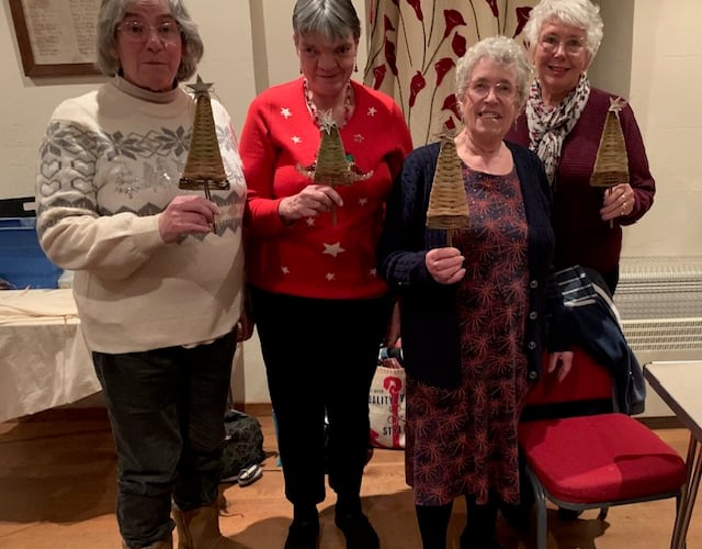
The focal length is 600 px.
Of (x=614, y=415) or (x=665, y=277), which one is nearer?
(x=614, y=415)

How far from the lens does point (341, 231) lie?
1472mm

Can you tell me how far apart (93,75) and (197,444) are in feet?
5.35

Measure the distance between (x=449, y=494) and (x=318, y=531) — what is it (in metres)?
0.51

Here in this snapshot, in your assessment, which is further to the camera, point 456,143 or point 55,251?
point 456,143

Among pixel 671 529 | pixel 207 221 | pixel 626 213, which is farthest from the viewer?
pixel 671 529

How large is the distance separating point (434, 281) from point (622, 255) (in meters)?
1.73

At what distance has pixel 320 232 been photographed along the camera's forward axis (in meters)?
1.47

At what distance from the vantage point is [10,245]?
2.29m

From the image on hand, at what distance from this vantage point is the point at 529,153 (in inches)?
59.9

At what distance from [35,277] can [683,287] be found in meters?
2.60

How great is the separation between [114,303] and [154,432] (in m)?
0.33

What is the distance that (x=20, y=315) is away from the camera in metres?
2.04

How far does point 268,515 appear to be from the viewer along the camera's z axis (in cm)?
208

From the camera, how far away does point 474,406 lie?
1509 millimetres

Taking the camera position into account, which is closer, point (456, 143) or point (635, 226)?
point (456, 143)

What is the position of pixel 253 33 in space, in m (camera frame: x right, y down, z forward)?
(-0.38, -0.95, 2.38)

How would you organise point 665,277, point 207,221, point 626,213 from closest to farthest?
point 207,221 < point 626,213 < point 665,277

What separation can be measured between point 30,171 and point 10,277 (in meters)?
0.48

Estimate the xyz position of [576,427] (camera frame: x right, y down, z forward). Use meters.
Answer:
(0.61, 0.42, 1.63)

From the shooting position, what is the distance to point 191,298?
1396 mm

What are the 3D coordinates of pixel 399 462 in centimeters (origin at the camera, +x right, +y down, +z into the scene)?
(19, 74, 236)

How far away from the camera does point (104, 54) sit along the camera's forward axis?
1.29m
